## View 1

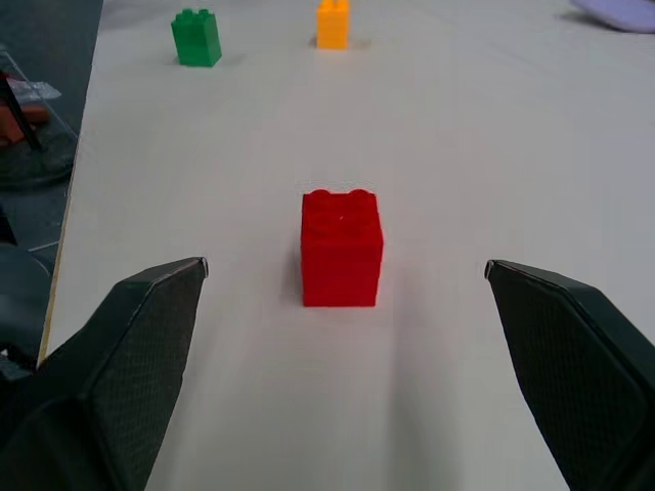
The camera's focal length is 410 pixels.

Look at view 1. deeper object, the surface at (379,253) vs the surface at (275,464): The surface at (379,253).
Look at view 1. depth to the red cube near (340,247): 14.4 centimeters.
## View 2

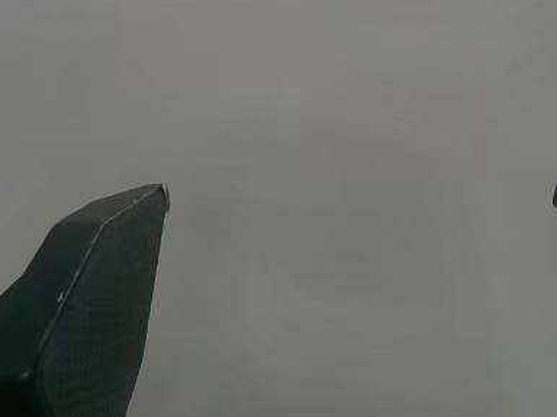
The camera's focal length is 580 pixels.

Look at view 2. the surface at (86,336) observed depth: 6.8 centimeters.
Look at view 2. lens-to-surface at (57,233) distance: 7.2 centimeters.
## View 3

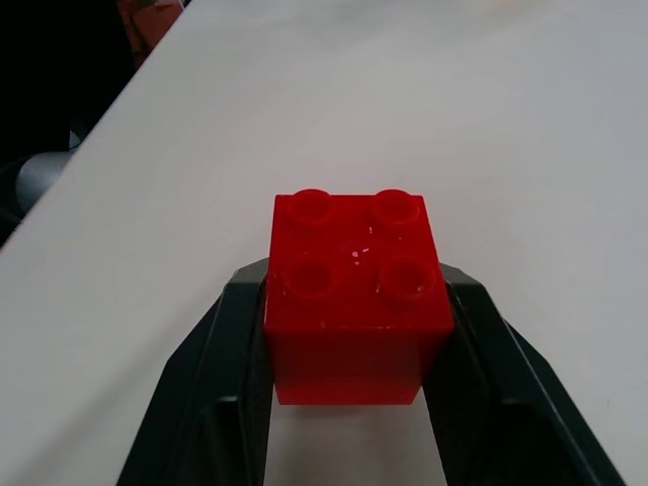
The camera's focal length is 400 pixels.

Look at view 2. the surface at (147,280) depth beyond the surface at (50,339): 3.1 centimeters.
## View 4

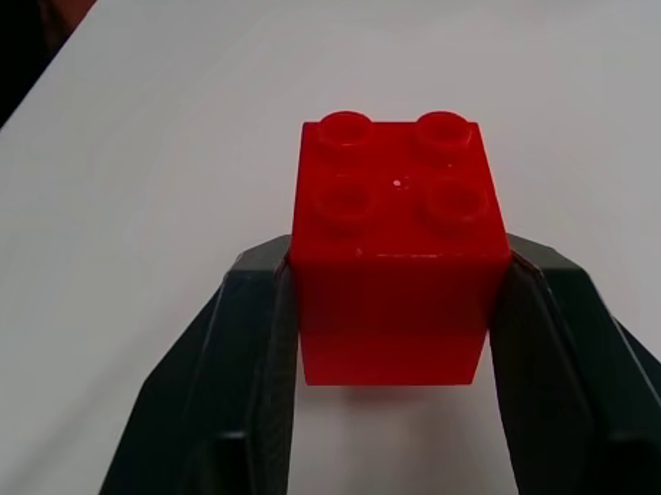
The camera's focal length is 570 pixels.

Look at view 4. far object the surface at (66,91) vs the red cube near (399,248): The surface at (66,91).
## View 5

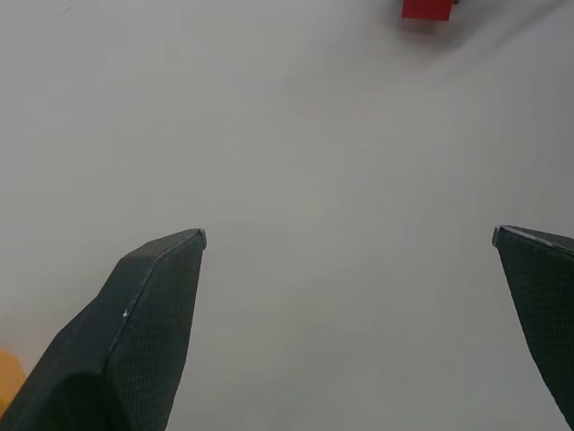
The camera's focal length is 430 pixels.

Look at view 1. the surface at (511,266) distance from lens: 9.0 centimeters.
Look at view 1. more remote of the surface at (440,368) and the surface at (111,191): The surface at (111,191).
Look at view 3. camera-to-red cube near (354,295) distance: 6.9 centimeters.
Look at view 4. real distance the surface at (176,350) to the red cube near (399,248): 3.3 centimeters.
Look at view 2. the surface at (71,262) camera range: 6.7 centimeters.
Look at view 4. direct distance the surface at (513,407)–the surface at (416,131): 4.5 centimeters.
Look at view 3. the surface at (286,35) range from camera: 23.0 centimeters.
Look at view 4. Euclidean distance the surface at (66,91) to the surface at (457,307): 16.9 centimeters.
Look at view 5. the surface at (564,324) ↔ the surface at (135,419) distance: 7.3 centimeters.
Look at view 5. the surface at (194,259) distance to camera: 9.5 centimeters.
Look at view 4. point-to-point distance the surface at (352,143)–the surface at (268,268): 2.8 centimeters.
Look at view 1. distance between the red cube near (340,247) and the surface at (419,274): 5.2 centimeters.
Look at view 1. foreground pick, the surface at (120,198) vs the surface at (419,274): The surface at (419,274).
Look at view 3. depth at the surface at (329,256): 7.4 centimeters.
